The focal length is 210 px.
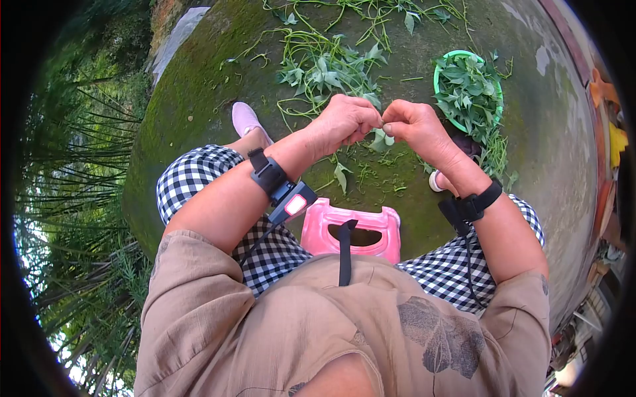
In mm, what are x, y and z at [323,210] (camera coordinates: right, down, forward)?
(-8, 36, 681)

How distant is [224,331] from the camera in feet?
0.46

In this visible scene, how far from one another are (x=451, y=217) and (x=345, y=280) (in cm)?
19.9

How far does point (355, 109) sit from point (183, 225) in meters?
0.28

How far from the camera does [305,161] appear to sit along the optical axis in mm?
273

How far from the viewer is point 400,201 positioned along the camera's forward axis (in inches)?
28.42

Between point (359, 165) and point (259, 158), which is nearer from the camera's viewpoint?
point (259, 158)

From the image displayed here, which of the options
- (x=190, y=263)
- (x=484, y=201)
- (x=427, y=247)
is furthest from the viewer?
(x=427, y=247)

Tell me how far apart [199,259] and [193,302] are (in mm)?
55

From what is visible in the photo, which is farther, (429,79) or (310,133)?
(429,79)

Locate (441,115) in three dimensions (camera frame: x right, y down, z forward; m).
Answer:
(0.407, -0.296, 0.589)

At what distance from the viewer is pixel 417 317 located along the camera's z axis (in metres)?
0.19

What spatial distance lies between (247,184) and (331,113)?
0.482 ft

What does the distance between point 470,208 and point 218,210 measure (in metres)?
0.33

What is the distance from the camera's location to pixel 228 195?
22.2 cm

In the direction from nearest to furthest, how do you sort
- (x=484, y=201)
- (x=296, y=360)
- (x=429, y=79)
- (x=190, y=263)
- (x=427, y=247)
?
(x=296, y=360)
(x=190, y=263)
(x=484, y=201)
(x=429, y=79)
(x=427, y=247)

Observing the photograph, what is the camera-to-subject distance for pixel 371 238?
81.5 centimetres

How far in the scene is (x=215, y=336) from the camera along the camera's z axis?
0.12 metres

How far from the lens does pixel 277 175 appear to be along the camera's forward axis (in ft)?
0.81

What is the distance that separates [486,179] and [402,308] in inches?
8.08

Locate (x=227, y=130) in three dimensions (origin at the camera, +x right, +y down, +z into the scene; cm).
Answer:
(-39.1, -27.9, 71.9)

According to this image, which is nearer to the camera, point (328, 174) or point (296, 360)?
point (296, 360)

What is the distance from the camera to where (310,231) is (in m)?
0.60
